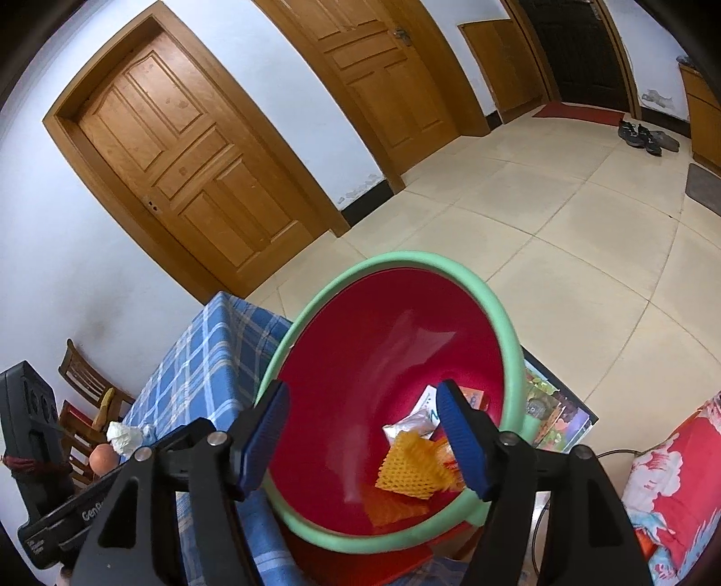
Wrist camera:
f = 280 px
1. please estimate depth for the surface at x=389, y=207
151.8 cm.
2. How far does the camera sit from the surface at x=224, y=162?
130.4 cm.
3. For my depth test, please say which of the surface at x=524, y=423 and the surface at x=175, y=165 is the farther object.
The surface at x=175, y=165.
